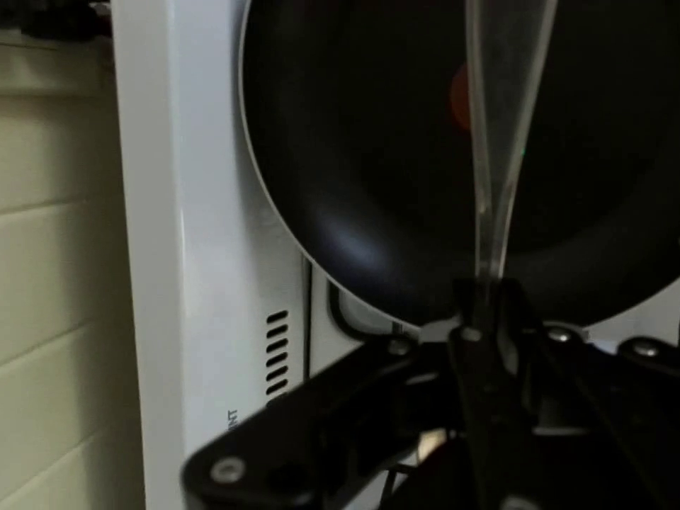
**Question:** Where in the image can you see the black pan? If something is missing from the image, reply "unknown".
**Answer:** column 355, row 142

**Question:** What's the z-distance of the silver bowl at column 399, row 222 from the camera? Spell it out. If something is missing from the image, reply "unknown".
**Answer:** unknown

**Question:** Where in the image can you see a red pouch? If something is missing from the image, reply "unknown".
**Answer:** unknown

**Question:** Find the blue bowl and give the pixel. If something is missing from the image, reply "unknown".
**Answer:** unknown

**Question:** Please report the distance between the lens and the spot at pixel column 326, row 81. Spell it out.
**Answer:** thirty-one centimetres

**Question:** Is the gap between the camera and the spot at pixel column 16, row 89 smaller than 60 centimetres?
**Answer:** yes

